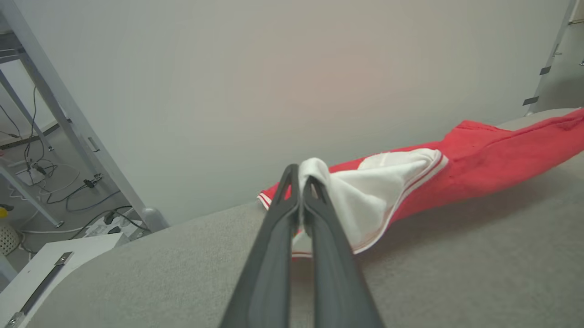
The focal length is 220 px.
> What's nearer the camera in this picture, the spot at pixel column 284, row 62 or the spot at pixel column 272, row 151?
spot at pixel column 284, row 62
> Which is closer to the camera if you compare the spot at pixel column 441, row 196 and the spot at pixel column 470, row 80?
spot at pixel column 441, row 196
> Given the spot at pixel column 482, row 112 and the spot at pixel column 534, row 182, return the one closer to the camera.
spot at pixel column 534, row 182
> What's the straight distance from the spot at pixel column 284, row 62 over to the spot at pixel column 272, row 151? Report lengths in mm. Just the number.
212
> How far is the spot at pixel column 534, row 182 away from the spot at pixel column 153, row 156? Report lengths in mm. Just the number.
683
